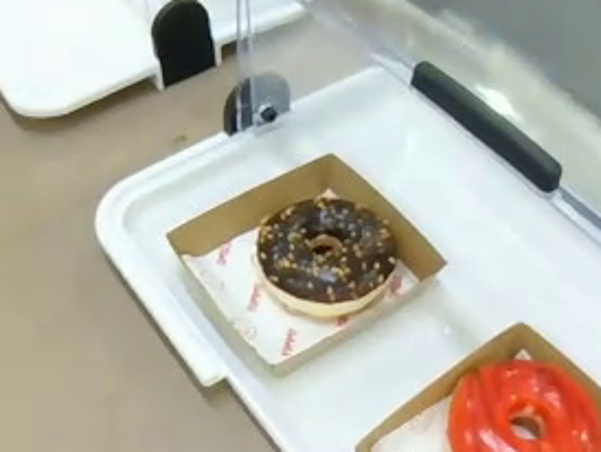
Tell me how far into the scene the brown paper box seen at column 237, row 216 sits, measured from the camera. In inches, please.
21.7in

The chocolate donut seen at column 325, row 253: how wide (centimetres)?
9.1cm

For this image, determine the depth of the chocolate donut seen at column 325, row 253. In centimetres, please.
52.3cm

